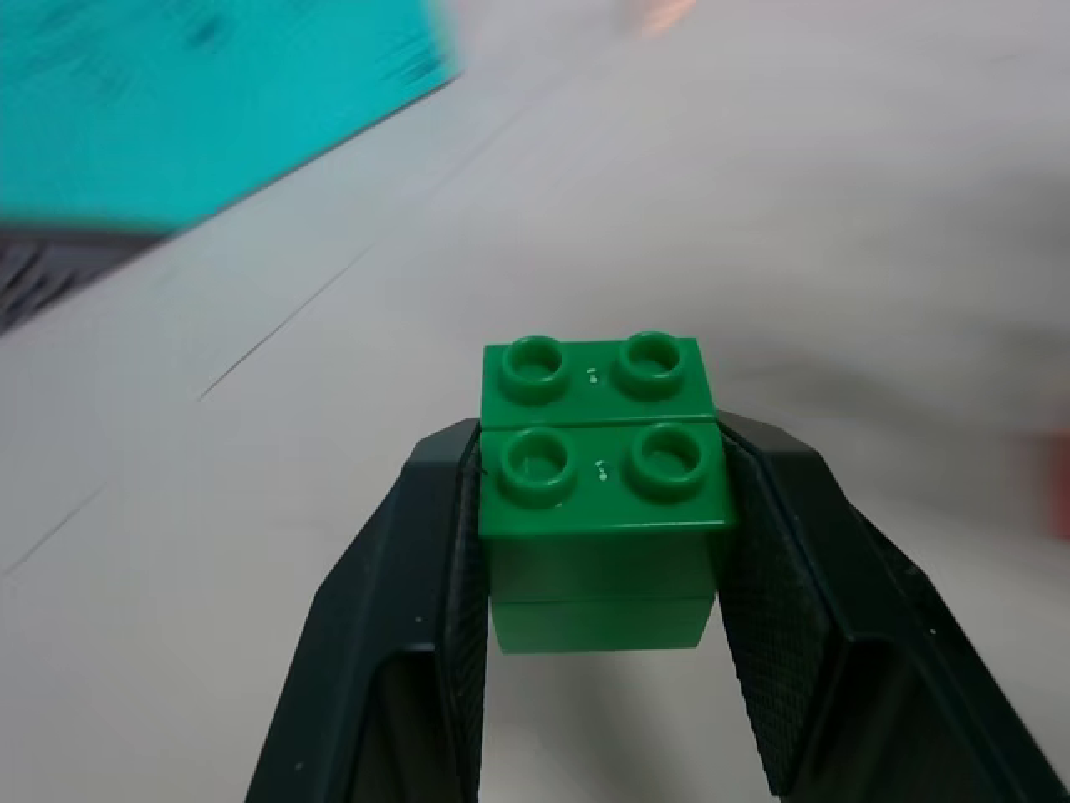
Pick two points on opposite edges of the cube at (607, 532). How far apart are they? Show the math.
Actual size: about 4.5 cm
Edge pixels: (599, 342), (612, 650)
Size in pixels = sqrt((612 - 599)^2 + (650 - 342)^2) = 308 px
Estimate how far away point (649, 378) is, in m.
0.084
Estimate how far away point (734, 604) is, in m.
0.080
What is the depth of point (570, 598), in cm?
8.7
